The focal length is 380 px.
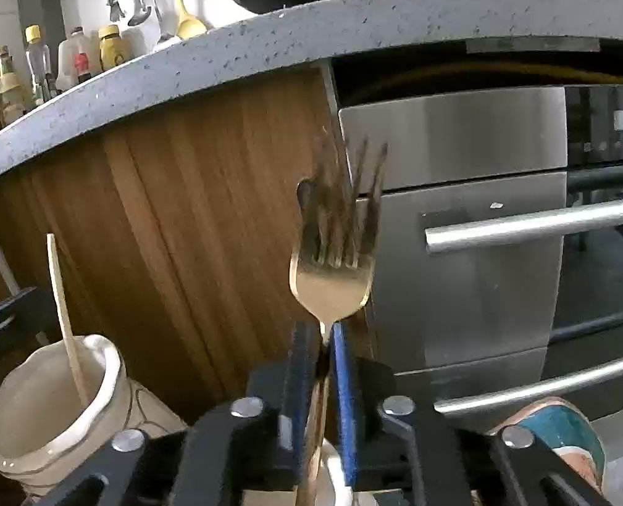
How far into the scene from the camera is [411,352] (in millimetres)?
395

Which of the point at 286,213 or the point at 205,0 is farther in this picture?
the point at 205,0

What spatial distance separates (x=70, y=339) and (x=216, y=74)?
205 mm

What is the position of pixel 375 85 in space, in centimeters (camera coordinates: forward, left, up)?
(29.5, -5.3, 14.1)

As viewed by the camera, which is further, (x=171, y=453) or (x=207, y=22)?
(x=207, y=22)

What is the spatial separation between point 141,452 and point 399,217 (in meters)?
0.290

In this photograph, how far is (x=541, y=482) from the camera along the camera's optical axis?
5.3 cm

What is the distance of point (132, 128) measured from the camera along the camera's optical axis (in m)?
0.305

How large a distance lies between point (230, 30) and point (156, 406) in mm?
246

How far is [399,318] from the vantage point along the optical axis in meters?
0.373

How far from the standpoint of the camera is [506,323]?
0.364m

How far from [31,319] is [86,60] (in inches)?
31.77

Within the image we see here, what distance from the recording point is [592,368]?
344 mm

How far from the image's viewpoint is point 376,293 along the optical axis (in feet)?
1.185

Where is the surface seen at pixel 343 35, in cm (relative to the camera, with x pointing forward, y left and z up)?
(23.2, -2.2, 15.0)

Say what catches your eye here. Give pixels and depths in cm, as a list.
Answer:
- single chopstick [66, 325]: 15.2 cm
- taller cup [45, 424]: 13.8 cm

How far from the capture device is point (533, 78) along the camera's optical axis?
27.5cm

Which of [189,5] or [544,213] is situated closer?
[544,213]
